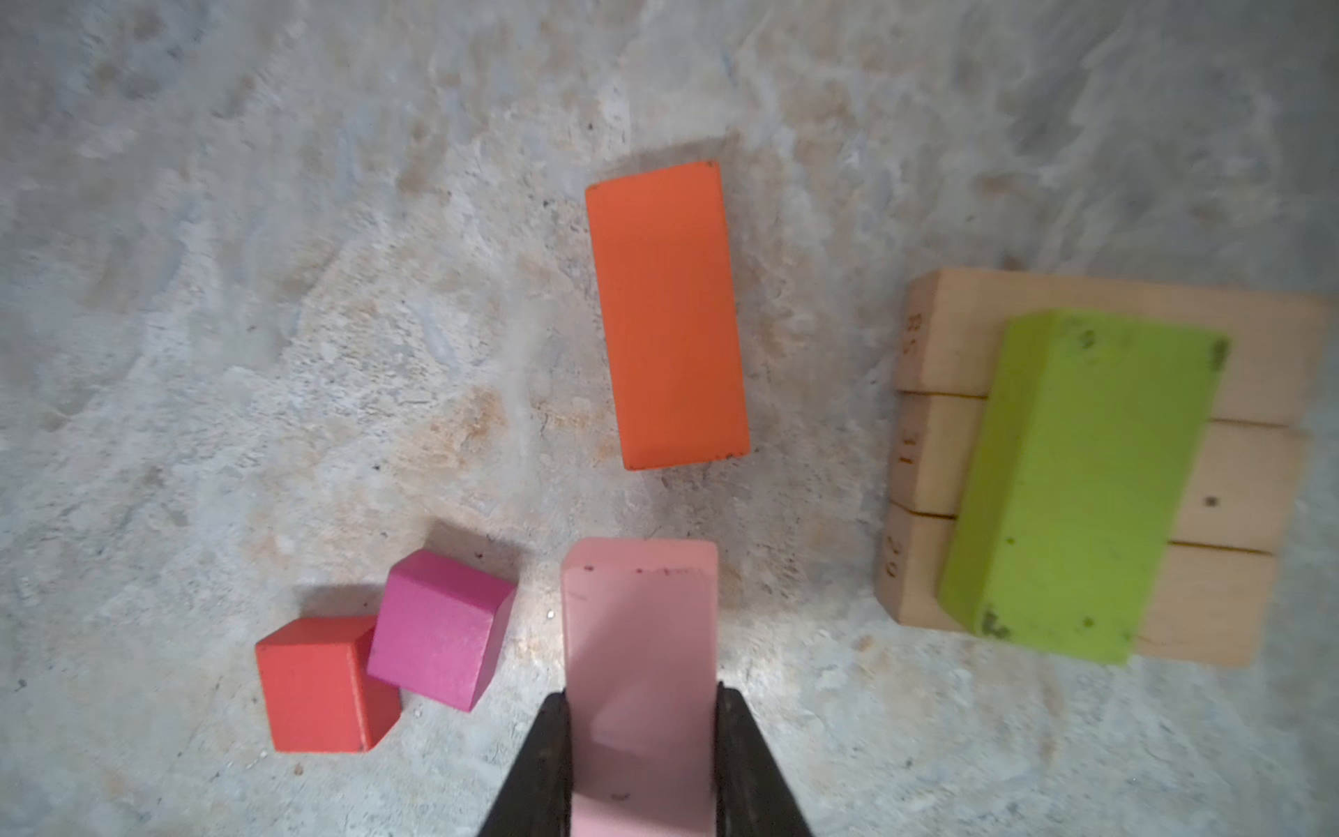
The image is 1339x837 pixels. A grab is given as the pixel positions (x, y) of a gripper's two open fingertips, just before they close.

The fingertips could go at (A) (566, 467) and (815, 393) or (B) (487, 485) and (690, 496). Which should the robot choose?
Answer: A

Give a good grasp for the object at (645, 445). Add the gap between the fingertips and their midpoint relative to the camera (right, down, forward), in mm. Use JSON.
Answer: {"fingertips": [[568, 343], [779, 309]], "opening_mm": 52, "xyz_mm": [6, -28, 115]}

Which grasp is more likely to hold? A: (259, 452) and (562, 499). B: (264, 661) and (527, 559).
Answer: B

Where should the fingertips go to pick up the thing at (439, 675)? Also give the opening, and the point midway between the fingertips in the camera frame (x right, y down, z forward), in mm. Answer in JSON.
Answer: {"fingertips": [[257, 601], [542, 663]], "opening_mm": 86, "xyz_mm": [-71, 48, 134]}

